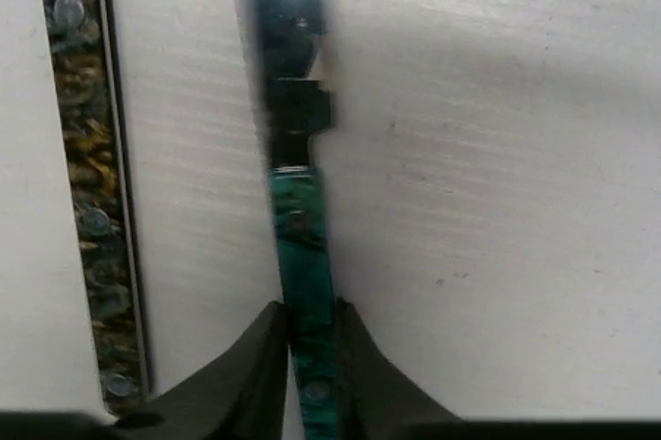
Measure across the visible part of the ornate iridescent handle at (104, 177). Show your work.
Real size ≈ 1.3 cm
Edge pixels: (70, 182), (125, 175)
Apparent size = √((125 − 70)² + (182 − 175)²) = 55 px
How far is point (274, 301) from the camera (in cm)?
14.5
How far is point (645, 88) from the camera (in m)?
0.124
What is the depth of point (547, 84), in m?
0.125
